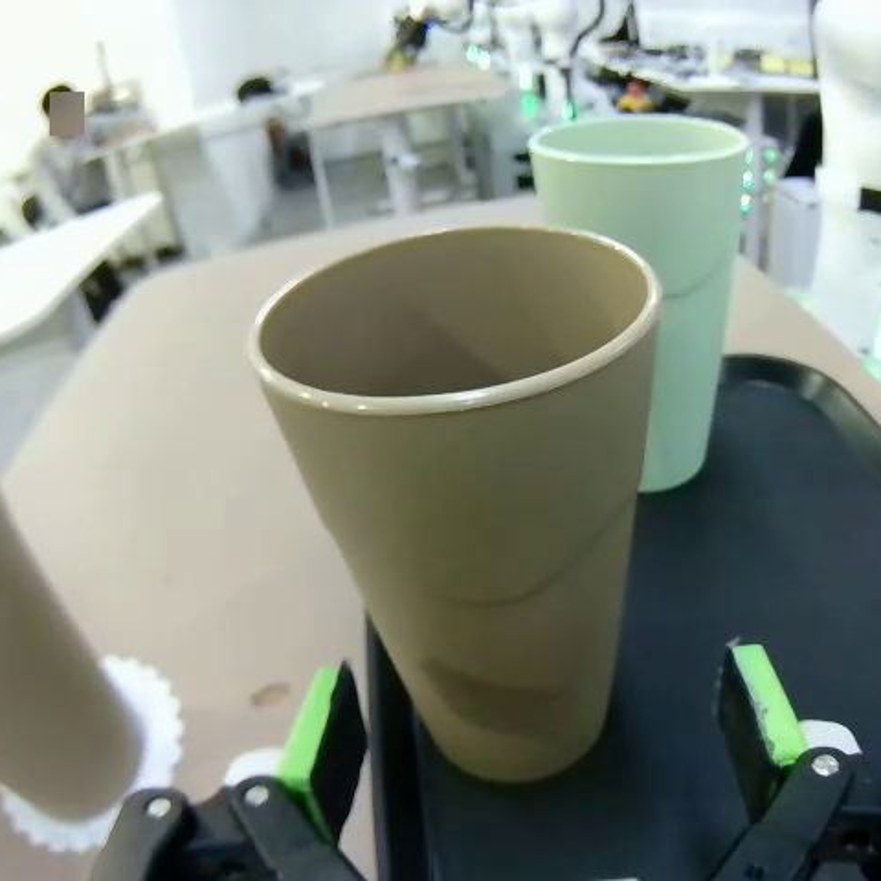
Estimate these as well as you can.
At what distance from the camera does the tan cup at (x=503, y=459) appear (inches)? about 4.2 in
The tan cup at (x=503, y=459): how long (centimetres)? about 13.0 cm
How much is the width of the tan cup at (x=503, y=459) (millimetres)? about 68 mm
